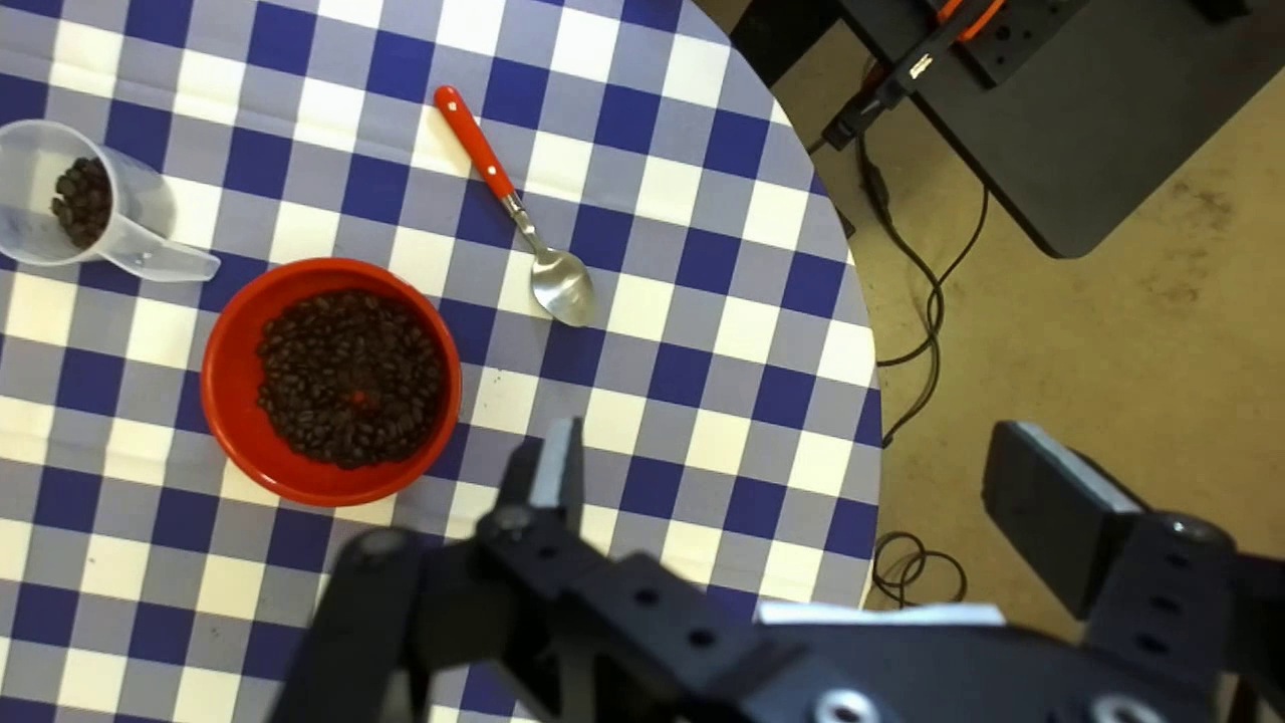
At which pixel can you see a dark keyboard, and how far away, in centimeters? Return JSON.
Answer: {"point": null, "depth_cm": null}
